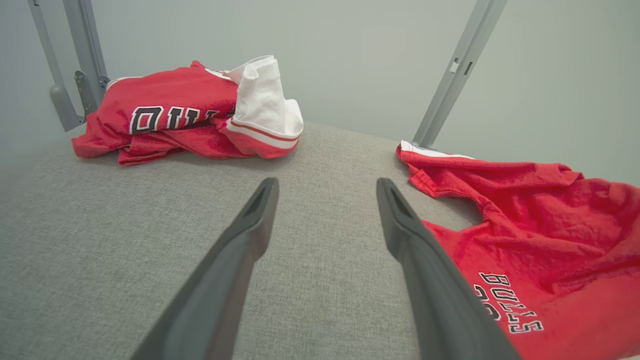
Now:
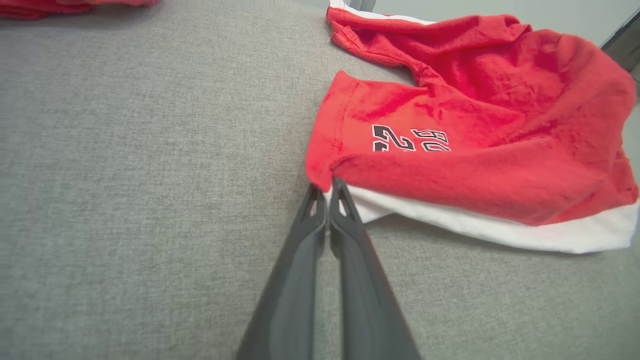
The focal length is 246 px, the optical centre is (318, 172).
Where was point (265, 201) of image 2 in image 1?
[366, 323]
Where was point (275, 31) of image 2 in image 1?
[368, 173]
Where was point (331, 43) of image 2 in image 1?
[408, 183]
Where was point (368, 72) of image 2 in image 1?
[441, 212]
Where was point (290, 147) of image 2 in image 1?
[383, 279]
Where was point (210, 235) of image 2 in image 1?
[330, 344]
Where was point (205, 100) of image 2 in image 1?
[325, 233]
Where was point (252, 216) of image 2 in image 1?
[357, 334]
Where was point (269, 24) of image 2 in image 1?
[363, 166]
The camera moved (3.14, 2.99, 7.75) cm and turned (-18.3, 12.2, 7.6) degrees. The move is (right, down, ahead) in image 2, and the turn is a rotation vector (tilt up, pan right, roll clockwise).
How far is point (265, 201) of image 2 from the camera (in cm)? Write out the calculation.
Match in image 1: (366, 323)
Lens distortion: small
With the camera's turn undone = (366, 323) rotated by (18.3, -12.2, -7.6) degrees = (322, 225)
Disparity in x = 322 - 265 = 57 px
Pixels from centre = 322 - 318 = 4 px
Depth = (focal length · move right - pixels from centre · move ahead) / disparity = (246 · 3.14 - 4 · 7.75) / 57 = (772.44 - 31) / 57 = 741.44 / 57 = 13.0 cm
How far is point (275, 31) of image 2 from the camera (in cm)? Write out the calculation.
Match in image 1: (368, 173)
Lens distortion: small
With the camera's turn undone = (368, 173) rotated by (18.3, -12.2, -7.6) degrees = (310, 89)
Disparity in y = 89 - 31 = 58 px
Pixels from centre = 89 - 172 = -83 px
Depth = (focal length · move down - pixels from centre · move ahead) / disparity = (246 · 2.99 - (-83) · 7.75) / 58 = (735.54 - (-643.25)) / 58 = 1378.79 / 58 = 23.8 cm
